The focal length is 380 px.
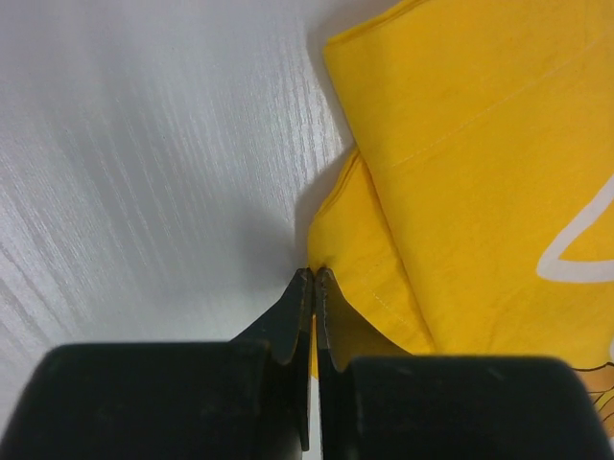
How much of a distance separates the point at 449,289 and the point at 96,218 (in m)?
0.140

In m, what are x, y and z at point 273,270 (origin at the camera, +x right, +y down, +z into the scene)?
(-0.014, 0.015, 0.142)

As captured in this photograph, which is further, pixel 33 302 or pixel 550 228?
pixel 550 228

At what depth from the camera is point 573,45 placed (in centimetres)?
12.8

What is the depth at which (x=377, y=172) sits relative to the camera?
0.435 ft

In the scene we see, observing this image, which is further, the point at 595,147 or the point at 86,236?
the point at 595,147

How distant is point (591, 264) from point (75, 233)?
0.719 ft

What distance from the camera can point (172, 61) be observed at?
104mm

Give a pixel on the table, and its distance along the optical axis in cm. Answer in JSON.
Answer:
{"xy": [145, 144], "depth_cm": 11.0}

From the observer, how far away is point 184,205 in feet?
0.398

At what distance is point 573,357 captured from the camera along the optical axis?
210 mm

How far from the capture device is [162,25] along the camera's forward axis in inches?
3.92

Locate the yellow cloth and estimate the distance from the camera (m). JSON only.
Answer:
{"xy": [480, 172], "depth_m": 0.143}

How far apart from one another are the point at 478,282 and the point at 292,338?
11.9 centimetres

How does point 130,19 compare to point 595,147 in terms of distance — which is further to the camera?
point 595,147

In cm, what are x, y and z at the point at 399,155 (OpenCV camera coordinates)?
(3.1, -2.6, 13.1)

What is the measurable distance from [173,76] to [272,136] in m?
0.034

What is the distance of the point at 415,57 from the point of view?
118 millimetres

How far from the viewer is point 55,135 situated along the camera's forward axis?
0.335 ft
